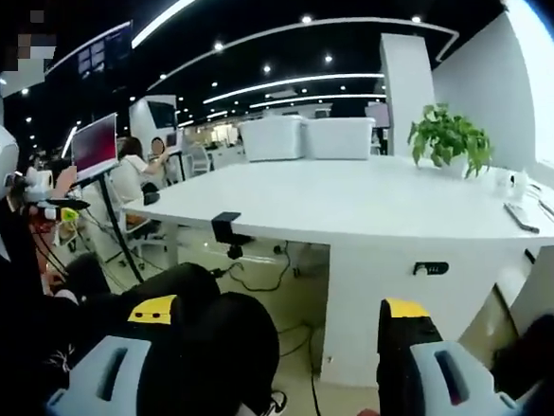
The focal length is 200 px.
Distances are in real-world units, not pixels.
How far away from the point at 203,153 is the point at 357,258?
359.8 centimetres

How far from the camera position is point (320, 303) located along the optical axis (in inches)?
41.74

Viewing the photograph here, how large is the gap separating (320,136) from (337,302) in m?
0.94

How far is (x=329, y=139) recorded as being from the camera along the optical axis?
1072 mm

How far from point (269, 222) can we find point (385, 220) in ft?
0.73

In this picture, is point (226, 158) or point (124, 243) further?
point (226, 158)

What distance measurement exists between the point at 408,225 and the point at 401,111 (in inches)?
113.73

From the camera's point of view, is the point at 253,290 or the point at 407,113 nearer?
the point at 253,290

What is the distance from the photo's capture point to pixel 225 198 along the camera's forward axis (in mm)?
577

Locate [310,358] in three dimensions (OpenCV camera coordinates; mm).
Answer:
(150, 710, 740)

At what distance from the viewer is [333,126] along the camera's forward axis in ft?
3.34

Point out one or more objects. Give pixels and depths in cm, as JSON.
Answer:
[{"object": "desk", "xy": [368, 208], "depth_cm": 39.5}]

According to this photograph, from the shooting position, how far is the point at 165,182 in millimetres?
2270

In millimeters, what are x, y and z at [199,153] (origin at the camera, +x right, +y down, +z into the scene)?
(-1440, -1009, 3422)

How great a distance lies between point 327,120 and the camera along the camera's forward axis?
101.7 centimetres

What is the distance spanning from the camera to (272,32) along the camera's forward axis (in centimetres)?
232.7

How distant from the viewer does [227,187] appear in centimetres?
70.9
